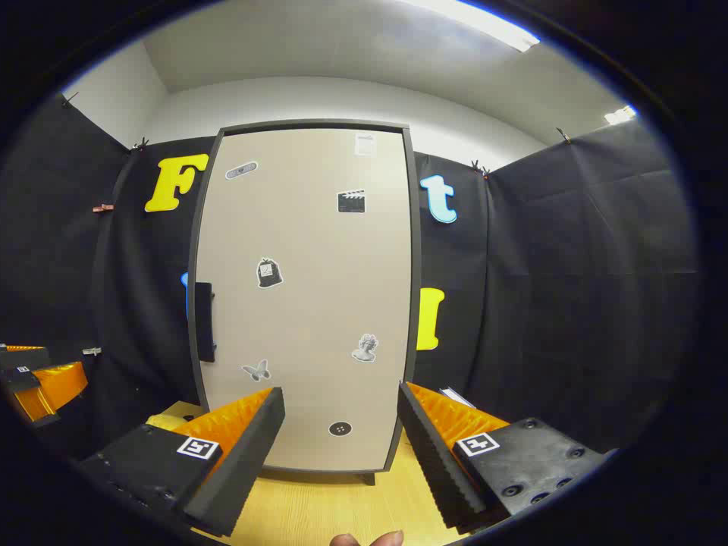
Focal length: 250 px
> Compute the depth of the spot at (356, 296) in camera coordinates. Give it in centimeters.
approximately 37.5 centimeters
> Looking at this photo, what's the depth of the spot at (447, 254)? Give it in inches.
approximately 43.4 inches
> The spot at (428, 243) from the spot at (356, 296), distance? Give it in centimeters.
approximately 82.2 centimeters
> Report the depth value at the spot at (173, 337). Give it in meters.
approximately 0.703 meters
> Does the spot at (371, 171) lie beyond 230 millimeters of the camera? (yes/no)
yes
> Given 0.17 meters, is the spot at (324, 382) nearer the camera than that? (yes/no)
no
